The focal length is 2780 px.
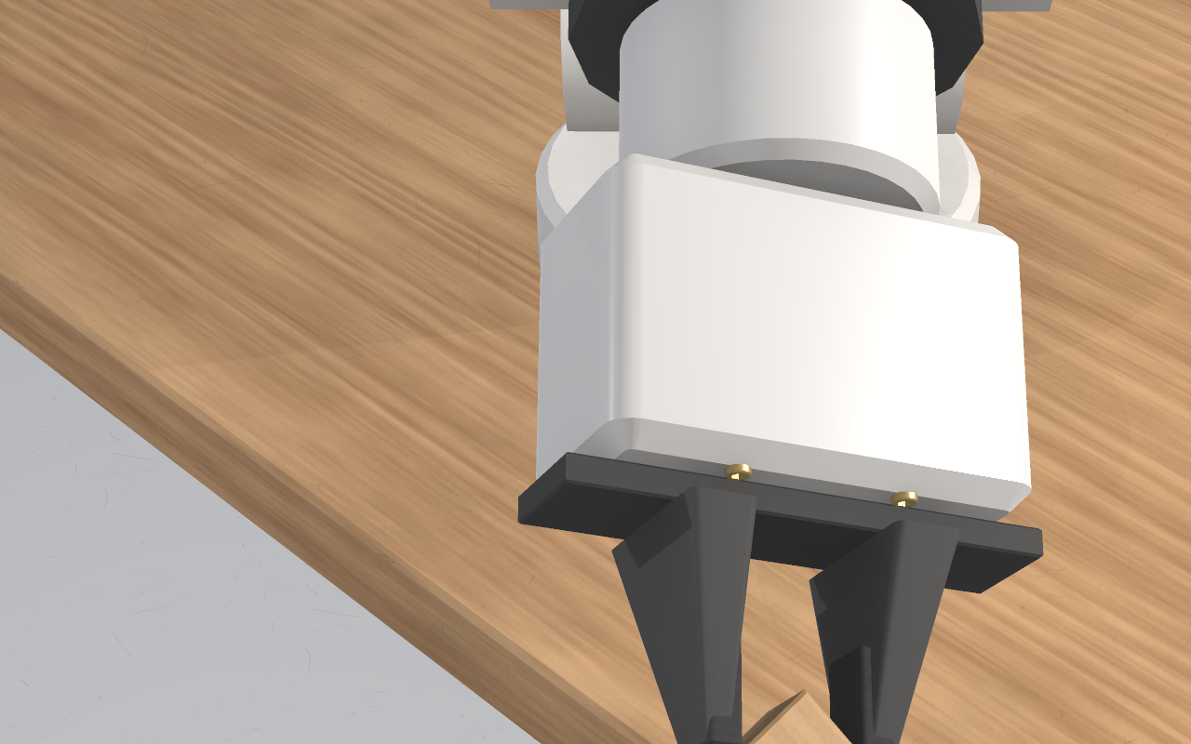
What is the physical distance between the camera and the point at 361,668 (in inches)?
75.49

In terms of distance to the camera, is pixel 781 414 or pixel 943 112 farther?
pixel 943 112

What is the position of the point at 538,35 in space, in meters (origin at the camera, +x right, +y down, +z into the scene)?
(-0.021, -0.126, 1.041)

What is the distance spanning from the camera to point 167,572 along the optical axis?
200.5 cm

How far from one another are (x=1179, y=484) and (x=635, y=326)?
1.162 ft

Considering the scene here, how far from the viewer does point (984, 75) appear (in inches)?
39.82

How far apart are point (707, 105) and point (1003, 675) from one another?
271 millimetres

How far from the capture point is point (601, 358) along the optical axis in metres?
0.50

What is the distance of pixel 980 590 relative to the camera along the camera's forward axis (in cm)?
54.6

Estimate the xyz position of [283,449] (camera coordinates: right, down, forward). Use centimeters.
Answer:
(-9.4, 2.3, 83.3)

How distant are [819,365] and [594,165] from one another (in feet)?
1.29

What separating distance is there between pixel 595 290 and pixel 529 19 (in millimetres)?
552

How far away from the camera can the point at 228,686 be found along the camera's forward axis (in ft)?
6.25

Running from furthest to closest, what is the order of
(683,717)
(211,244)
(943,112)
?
(211,244), (943,112), (683,717)

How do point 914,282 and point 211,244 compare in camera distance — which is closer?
point 914,282

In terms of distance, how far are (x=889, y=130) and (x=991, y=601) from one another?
0.892 feet

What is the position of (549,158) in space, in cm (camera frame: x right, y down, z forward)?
(-1.5, -6.9, 90.1)

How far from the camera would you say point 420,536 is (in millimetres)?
799

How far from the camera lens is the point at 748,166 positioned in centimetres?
52.4

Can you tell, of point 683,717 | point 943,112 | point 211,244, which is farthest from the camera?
point 211,244

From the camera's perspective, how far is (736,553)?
0.50 m

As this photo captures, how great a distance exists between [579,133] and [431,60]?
0.13m
